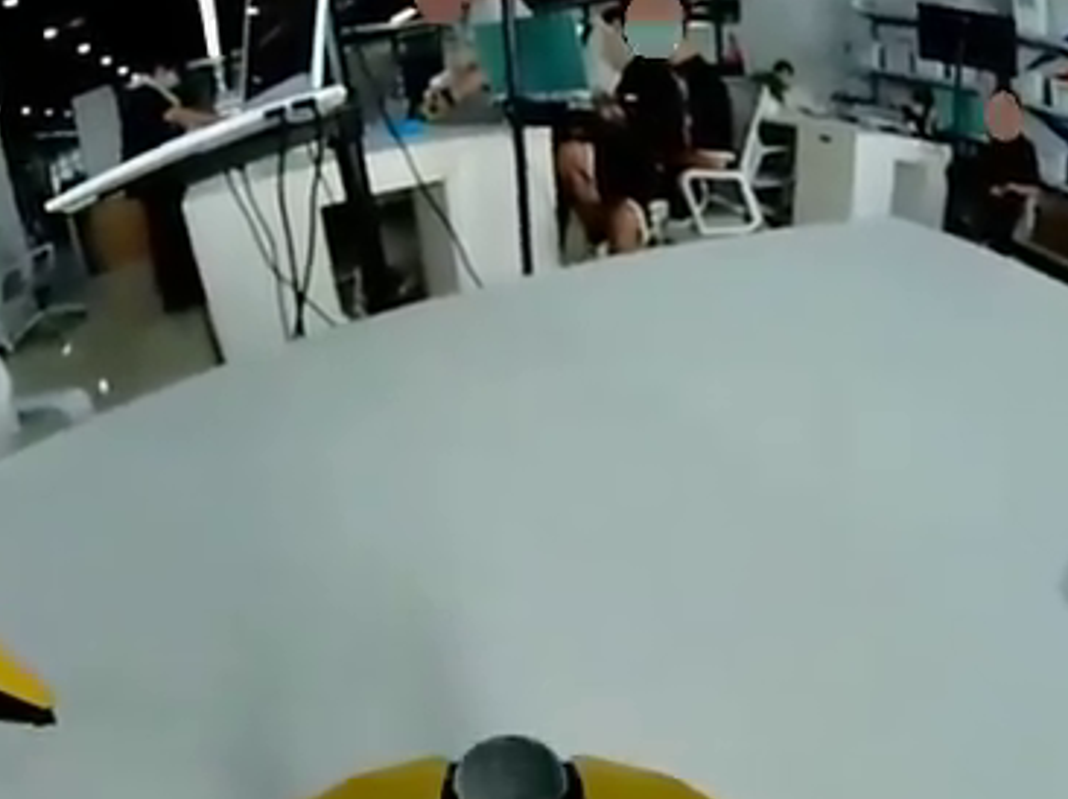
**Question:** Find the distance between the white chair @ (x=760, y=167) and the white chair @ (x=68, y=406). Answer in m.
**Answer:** Around 3.480 m, point to point.

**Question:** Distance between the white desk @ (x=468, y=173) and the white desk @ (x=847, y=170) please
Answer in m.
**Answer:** Estimated: 2.116 m.

